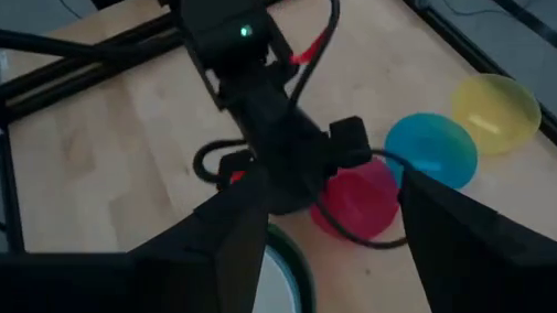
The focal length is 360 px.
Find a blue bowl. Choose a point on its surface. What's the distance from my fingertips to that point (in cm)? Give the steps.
Where the fingertips would meet: pixel (330, 184), depth ≈ 10.9 cm
Blue bowl: pixel (427, 138), depth ≈ 50.3 cm
Ahead = object depth - fingertip depth = 50.3 - 10.9 = 39.4 cm
Right of the fingertips ≈ 17.5 cm
Down from the fingertips ≈ 0.3 cm
Total distance = √(ahead² + right² + down²) = √(39.4² + 17.5² + 0.3²) = 43.1 cm
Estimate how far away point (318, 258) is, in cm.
45.4
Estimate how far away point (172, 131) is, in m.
0.568
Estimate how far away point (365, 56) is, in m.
0.614
